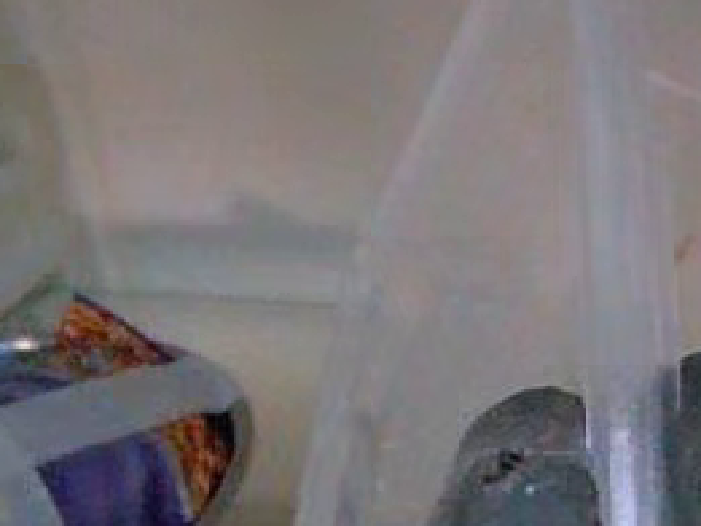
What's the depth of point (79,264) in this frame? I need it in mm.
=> about 477 millimetres
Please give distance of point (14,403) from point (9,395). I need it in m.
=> about 0.005 metres
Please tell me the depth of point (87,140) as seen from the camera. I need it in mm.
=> about 465 millimetres
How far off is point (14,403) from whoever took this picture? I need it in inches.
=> about 12.4 inches
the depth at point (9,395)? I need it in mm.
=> about 320 millimetres
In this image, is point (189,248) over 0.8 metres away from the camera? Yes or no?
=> no
